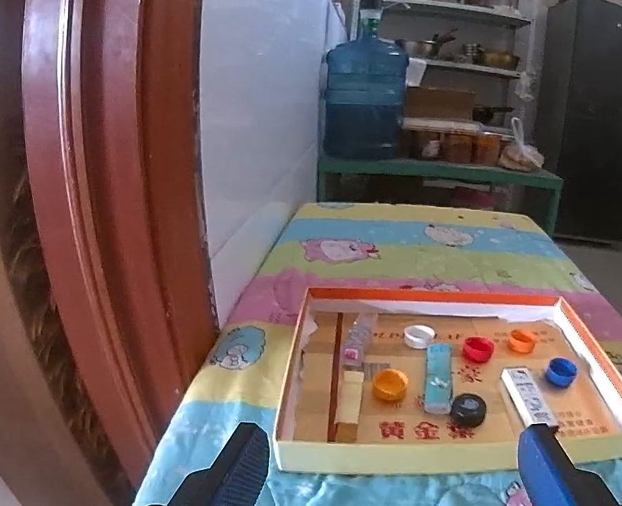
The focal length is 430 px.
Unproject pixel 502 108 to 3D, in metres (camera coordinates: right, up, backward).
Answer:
(1.020, 0.847, -2.141)

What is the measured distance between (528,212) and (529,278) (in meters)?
2.169

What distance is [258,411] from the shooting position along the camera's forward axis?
0.341m

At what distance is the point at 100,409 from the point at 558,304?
55.8 cm

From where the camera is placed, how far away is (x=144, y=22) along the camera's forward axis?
0.283m

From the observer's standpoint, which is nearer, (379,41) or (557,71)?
(379,41)

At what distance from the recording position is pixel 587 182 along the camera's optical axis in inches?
80.98

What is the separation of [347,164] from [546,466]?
1.315 meters

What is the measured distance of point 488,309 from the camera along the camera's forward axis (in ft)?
1.513

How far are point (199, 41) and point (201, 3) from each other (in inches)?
1.53

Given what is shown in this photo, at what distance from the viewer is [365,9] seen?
1230mm

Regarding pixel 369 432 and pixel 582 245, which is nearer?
pixel 369 432

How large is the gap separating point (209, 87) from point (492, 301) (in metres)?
0.388

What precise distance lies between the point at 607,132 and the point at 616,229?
2.035ft

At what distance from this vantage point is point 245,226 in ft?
1.886

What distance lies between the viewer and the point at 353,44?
1.267 meters

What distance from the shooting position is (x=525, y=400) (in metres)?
0.315

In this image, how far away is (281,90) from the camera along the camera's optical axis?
74.4 cm

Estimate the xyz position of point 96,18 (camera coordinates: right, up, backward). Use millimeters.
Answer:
(-181, 192, -278)

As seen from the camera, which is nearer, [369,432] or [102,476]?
[369,432]

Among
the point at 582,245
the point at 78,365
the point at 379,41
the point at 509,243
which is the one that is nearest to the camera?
the point at 78,365

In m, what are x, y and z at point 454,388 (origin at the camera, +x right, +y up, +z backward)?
(0.125, -0.120, -0.351)

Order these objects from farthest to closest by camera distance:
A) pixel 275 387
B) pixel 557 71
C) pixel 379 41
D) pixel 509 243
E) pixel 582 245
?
1. pixel 582 245
2. pixel 557 71
3. pixel 379 41
4. pixel 509 243
5. pixel 275 387
